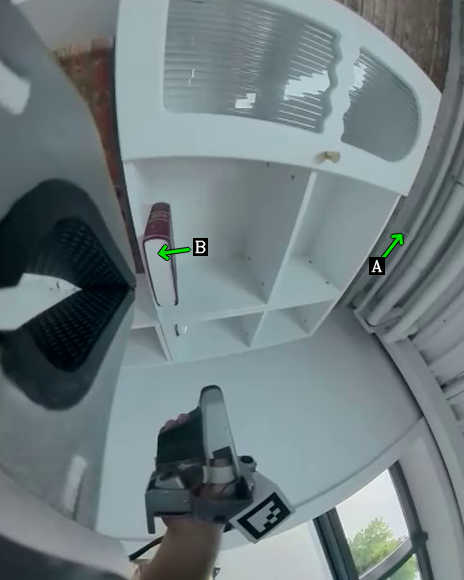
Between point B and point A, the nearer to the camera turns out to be point B.
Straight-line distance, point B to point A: 1318 mm.
